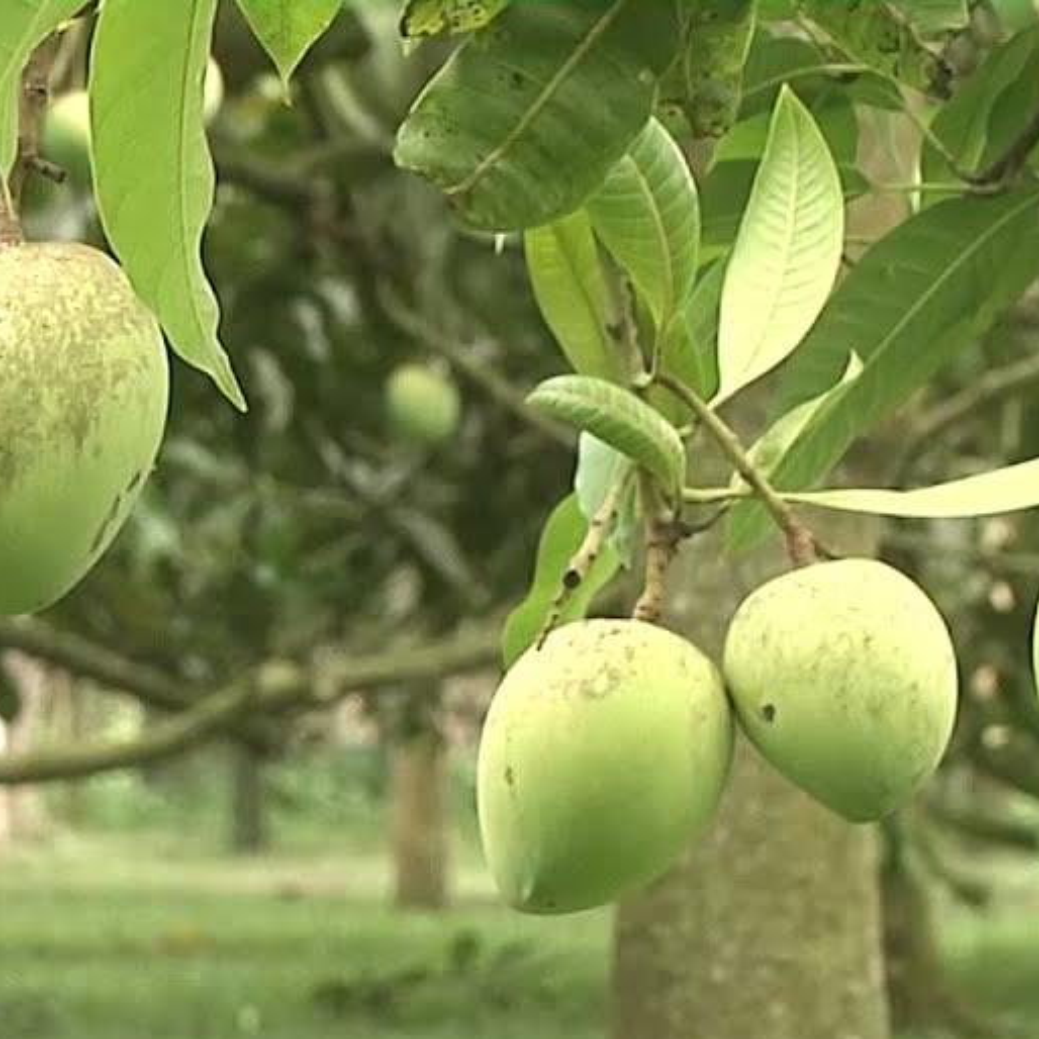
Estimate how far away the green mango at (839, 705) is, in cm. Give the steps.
Edge pixels: (851, 557), (851, 822)
Physical size: about 7.4 cm
Size in the image = 822 - 557 = 265 px
Focal length: about 13340 px
Depth = focal length * physical size / size in the image = 13340 * 7.4 / 265 = 372.5 cm
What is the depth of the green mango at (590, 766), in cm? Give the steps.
Edge pixels: (595, 618), (595, 909)
Physical size: about 8.2 cm
Size in the image = 909 - 618 = 291 px
Depth = focal length * physical size / size in the image = 13340 * 8.2 / 291 = 375.9 cm
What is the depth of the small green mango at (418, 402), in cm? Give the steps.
Edge pixels: (424, 361), (424, 442)
Physical size: about 6.6 cm
Size in the image = 442 - 361 = 81 px
Depth = focal length * physical size / size in the image = 13340 * 6.6 / 81 = 1087.0 cm
